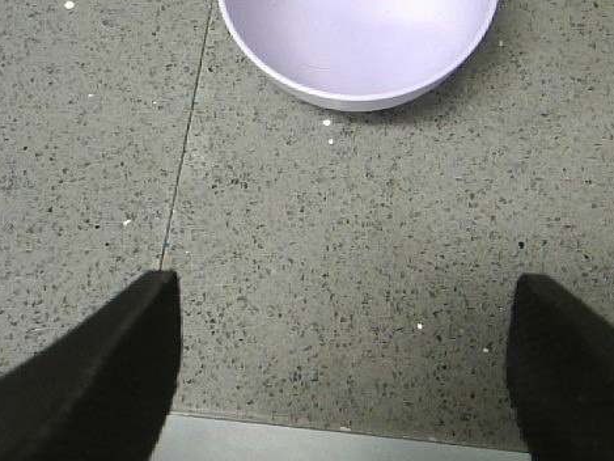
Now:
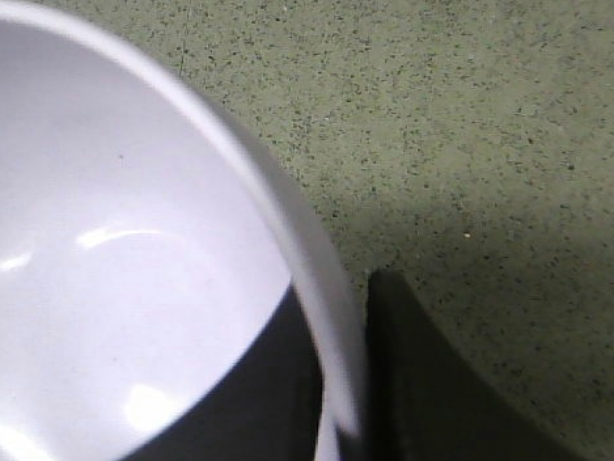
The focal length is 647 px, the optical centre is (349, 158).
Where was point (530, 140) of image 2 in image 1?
[595, 4]
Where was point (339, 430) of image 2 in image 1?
on the gripper
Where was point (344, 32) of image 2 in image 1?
out of view
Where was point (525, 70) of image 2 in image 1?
out of view
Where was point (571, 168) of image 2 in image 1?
out of view
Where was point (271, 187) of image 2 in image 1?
moved
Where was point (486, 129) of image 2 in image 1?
out of view
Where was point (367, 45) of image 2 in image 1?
out of view
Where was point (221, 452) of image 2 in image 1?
on the gripper
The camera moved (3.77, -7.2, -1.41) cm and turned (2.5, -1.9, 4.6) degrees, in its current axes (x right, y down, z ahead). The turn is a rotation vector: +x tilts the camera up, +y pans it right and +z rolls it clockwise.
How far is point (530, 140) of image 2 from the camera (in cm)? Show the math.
In image 1: (595, 4)
Lens distortion: small
With the camera's turn undone = (595, 4) rotated by (-2.5, 1.9, -4.6) degrees = (605, 12)
Parallax in y = 12 - 140 = -128 px
Pixels from centre = 12 - 158 = -146 px
Depth = (focal length * move down - pixels from centre * move ahead) / parallax = (647 * (-7.2) - (-146) * (-1.41)) / (-128) = (-4658.4 - 205.86) / (-128) = -4864.26 / (-128) = 38.0 cm
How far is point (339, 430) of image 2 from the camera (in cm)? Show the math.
In image 1: it moves with the camera, so can't triangulate
Depth ≈ 8.5 cm
